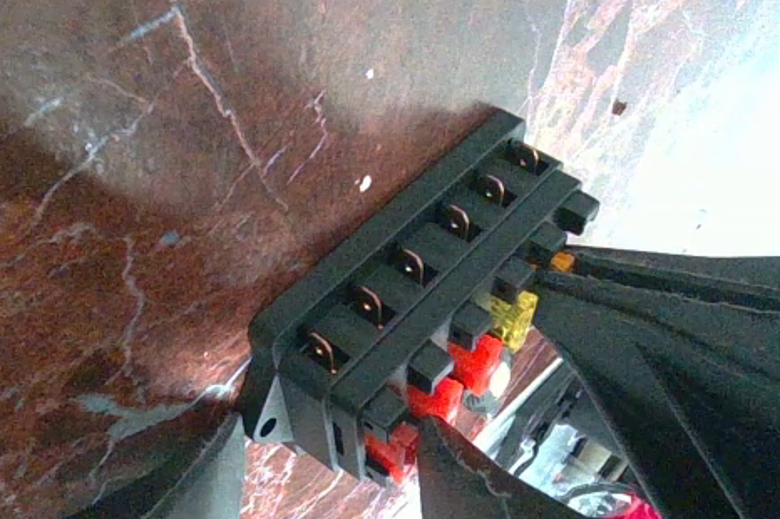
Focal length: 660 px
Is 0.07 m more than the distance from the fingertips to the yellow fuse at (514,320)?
Yes
